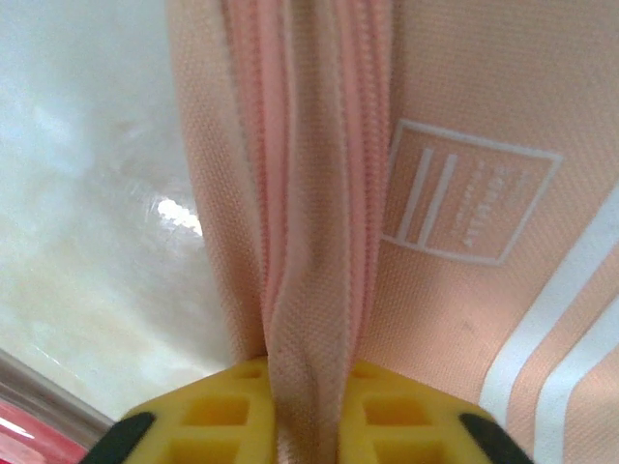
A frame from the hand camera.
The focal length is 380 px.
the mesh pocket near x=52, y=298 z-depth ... Mesh pocket not found.
camera range to pixel x=570, y=379 ... 9.2 centimetres.
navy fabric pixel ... Can't see any navy fabric.
pixel x=329, y=302 camera depth ... 6.8 centimetres.
